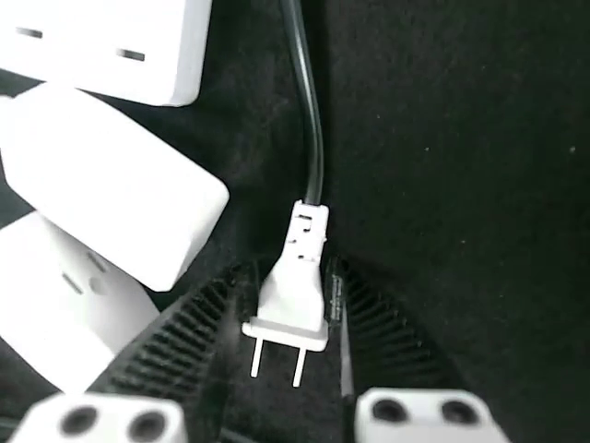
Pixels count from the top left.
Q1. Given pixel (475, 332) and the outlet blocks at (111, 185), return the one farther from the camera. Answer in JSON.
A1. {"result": "pixel (475, 332)"}

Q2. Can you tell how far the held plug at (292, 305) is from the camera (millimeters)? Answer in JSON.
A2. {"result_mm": 113}

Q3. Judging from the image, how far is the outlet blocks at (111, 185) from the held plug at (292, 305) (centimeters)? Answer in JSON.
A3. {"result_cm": 5.5}

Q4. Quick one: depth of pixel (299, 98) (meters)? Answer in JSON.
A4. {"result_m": 0.103}

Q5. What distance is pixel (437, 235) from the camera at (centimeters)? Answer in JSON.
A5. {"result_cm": 11.5}

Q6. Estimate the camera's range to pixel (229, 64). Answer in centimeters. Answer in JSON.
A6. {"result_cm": 10.3}

